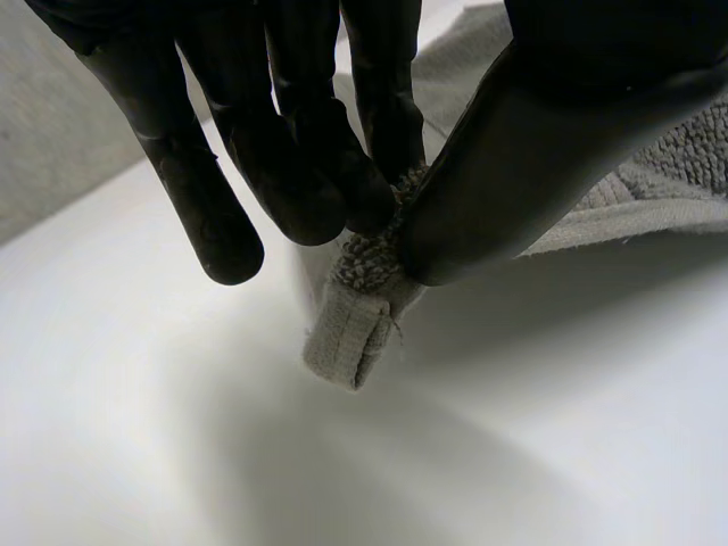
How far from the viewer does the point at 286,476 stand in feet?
0.593

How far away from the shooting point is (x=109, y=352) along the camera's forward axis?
0.281 meters

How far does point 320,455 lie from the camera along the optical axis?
0.184m

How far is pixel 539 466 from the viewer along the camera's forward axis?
0.162 metres

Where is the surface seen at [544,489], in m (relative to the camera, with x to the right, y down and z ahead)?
(0.063, 0.075, 0.156)

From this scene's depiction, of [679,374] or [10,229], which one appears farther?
[10,229]

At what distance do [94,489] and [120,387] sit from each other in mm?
60

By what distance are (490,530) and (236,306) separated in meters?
0.184

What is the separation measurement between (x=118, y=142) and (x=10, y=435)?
17.76 inches

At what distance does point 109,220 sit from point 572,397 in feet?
1.552

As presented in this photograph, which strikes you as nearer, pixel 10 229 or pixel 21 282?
pixel 21 282

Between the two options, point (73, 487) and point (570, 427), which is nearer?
point (570, 427)

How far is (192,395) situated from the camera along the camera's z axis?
0.227 meters

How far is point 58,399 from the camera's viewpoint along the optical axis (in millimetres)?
263

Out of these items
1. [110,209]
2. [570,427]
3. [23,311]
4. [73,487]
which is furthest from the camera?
[110,209]

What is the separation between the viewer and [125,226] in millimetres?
439

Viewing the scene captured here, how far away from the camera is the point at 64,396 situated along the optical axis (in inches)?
10.40

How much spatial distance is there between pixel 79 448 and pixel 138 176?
421 mm

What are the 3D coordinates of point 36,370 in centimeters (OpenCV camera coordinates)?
(-22.0, 6.3, 29.6)

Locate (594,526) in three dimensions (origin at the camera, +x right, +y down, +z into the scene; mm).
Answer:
(75, 82, 145)

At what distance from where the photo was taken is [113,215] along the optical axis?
1.580 ft

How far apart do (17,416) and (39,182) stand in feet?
1.305

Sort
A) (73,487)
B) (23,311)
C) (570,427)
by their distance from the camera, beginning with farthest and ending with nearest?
(23,311)
(73,487)
(570,427)
